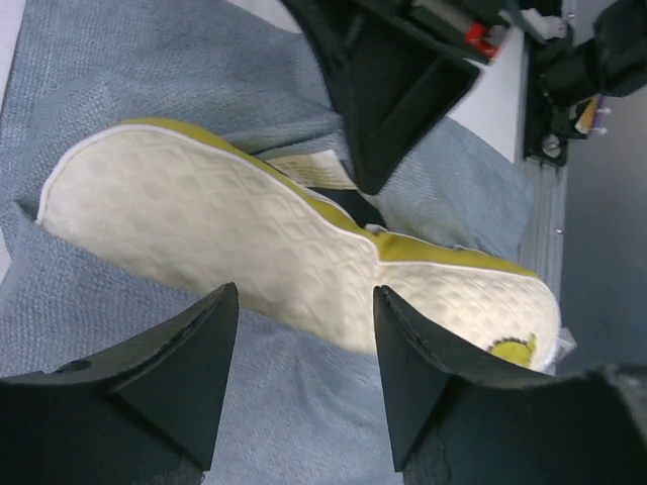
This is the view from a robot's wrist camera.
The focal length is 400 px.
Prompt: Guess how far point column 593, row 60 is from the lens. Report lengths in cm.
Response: Point column 593, row 60 sits about 42.4 cm away.

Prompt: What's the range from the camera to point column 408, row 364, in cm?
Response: It's 9.0 cm away.

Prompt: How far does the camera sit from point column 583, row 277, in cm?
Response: About 50.3 cm from the camera.

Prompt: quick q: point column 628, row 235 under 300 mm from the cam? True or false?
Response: false

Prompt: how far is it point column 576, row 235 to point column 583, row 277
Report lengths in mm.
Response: That's roughly 54 mm.

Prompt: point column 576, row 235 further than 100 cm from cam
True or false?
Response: false

